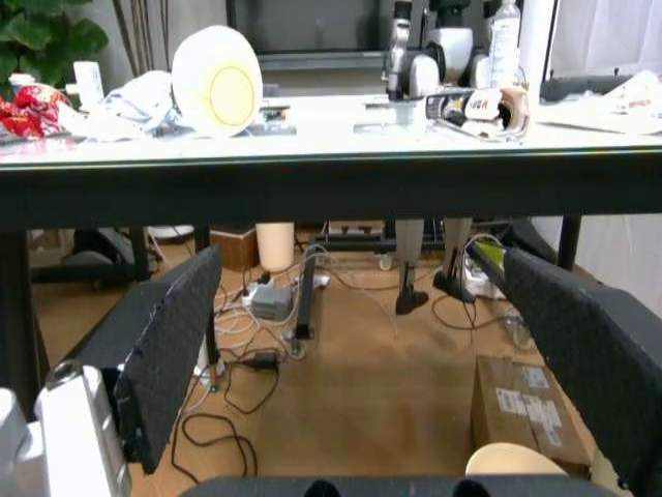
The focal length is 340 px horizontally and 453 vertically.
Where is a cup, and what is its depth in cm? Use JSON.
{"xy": [217, 80], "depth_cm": 36.7}
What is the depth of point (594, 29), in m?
1.720
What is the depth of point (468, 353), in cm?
141.6
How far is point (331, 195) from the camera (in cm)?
28.3
